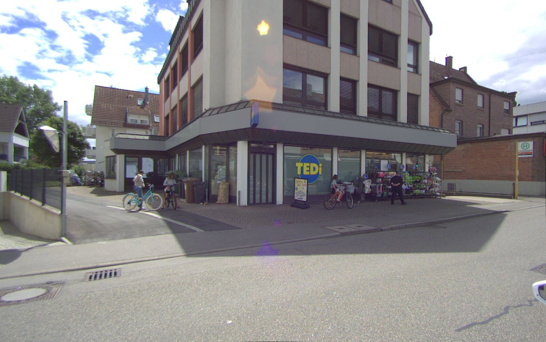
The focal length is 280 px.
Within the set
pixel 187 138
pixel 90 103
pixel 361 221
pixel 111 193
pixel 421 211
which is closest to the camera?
pixel 361 221

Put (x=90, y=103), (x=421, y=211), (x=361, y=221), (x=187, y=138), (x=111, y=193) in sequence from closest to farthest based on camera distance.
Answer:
(x=361, y=221) → (x=421, y=211) → (x=187, y=138) → (x=111, y=193) → (x=90, y=103)

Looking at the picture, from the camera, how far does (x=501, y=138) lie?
2132 cm

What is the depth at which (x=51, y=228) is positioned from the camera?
274 inches

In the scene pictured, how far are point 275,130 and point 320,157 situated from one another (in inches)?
131

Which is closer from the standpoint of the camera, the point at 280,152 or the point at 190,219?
the point at 190,219

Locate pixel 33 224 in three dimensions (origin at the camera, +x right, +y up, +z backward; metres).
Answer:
(-7.67, -1.57, -8.88)

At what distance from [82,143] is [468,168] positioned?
48.6 meters

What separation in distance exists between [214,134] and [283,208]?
13.7 feet

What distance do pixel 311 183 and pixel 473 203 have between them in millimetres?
8283

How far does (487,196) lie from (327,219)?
13975 mm

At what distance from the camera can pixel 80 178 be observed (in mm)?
29922

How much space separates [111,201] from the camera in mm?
12880

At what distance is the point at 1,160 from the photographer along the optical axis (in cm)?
3765

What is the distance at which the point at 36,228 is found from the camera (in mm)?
8405

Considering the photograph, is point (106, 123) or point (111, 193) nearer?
point (111, 193)

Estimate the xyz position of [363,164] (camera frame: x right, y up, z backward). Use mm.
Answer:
(4557, 453, -14520)

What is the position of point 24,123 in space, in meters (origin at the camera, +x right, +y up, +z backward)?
(-40.32, 7.67, -45.10)

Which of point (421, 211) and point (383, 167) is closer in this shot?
point (421, 211)

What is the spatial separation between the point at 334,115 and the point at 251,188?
4.78 metres

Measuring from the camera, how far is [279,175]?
39.4ft

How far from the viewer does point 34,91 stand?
183 ft

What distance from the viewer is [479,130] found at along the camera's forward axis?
95.3 feet
